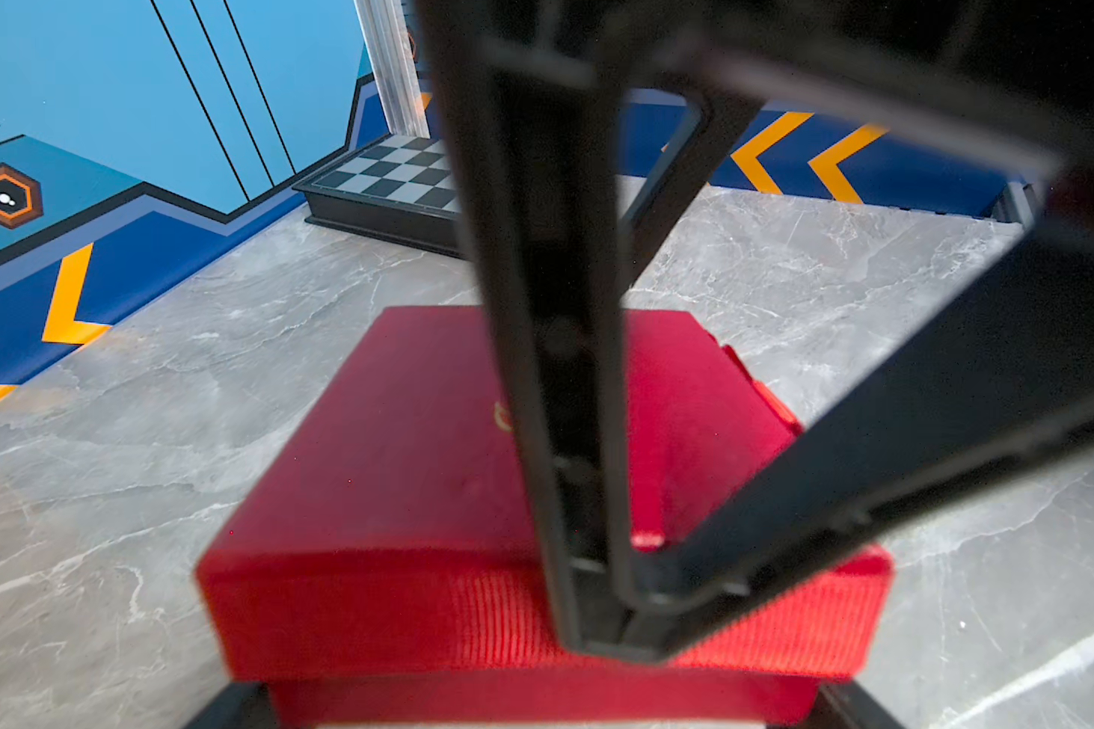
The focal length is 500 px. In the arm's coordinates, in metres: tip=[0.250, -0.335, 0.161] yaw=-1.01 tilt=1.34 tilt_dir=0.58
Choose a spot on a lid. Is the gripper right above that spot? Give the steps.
Lid: pixel (415, 444)
Going straight down, the gripper lands at: (543, 640)
Error right in the picture ≈ -0.017 m
Error up in the picture ≈ 0.011 m
Picture right, in the arm's axes = (cos(yaw), sin(yaw)) = (cos(-1.01), sin(-1.01)) = (0.532, -0.847)
Picture up, in the arm's axes = (-sin(yaw), cos(yaw)) = (0.847, 0.532)
Move = error right × picture right + error up × picture up = -0.017 × (0.532, -0.847) + 0.011 × (0.847, 0.532) = (0.000, 0.020) m
New position = tip + move = (0.250, -0.335) + (0.000, 0.020) = (0.250, -0.315) m
Length of the move = √(0.000² + 0.020²) = 0.02000 m
Lined up (within 0.02 m)? 0.02000 ≥ 0.02, so no
